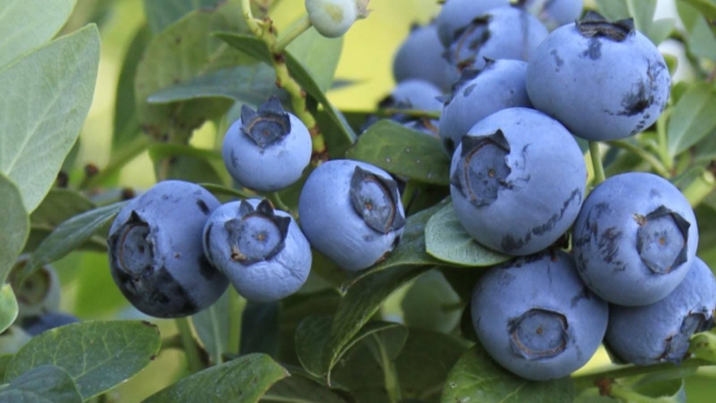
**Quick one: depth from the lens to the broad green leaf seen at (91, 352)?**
5.8 in

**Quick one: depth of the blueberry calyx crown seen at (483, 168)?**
5.5 in

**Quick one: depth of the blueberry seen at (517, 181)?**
5.5 in

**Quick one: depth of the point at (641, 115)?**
5.8 in

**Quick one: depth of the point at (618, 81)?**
5.6 in

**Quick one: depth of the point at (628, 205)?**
5.5 in

